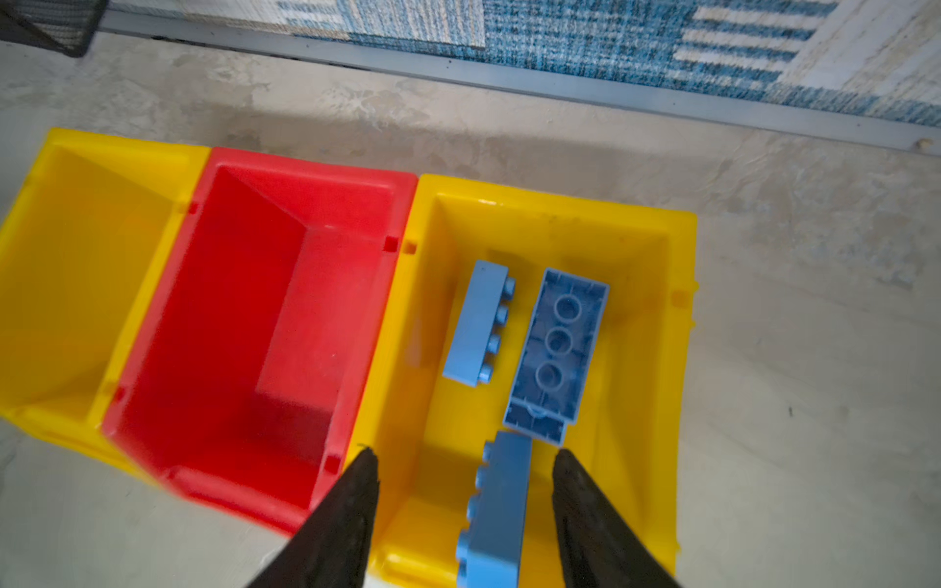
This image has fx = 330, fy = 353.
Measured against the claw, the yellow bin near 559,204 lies right.
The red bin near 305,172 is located 15.3 centimeters from the end effector's fingertips.
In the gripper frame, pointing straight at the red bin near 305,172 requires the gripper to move up.
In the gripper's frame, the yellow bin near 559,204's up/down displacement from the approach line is 5.5 centimeters up.
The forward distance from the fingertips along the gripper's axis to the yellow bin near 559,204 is 8.1 centimeters.
